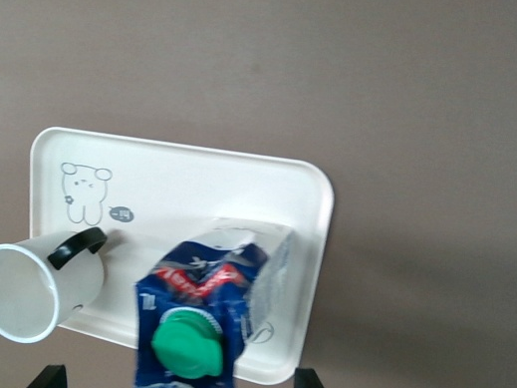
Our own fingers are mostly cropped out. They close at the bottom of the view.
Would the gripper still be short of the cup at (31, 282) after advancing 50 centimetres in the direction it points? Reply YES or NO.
NO
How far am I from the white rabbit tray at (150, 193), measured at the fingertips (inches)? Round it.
10 inches
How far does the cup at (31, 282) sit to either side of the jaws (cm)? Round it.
left by 18 centimetres
